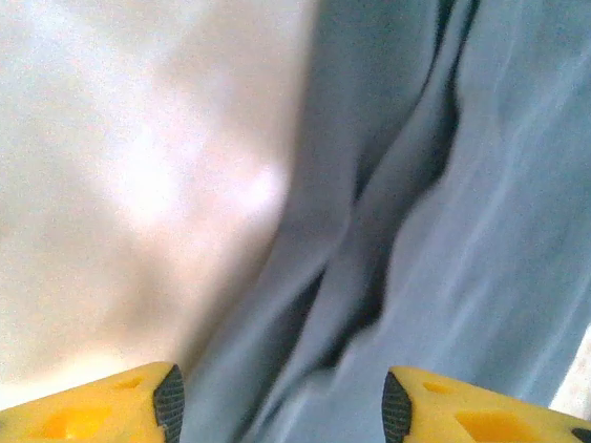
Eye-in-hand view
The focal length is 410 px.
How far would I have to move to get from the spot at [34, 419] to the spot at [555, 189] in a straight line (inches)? 9 in.
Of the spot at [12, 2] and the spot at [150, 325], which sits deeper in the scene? The spot at [150, 325].
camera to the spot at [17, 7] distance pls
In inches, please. 3 in.
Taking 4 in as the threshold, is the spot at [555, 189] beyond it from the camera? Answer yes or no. Yes.
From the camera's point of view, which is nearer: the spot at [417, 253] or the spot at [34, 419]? The spot at [34, 419].
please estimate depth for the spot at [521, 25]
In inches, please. 6 in.
